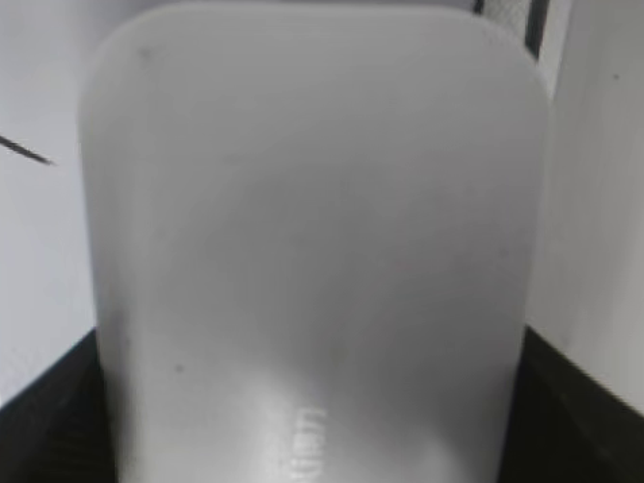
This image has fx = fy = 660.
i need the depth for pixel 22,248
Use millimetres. 170 mm
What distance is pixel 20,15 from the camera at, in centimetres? 14.0 cm
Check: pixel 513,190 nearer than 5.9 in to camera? yes
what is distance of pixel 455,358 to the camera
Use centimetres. 9.6 cm
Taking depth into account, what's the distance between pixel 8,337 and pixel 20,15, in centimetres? 9.0 cm
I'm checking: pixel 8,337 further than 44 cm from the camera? no
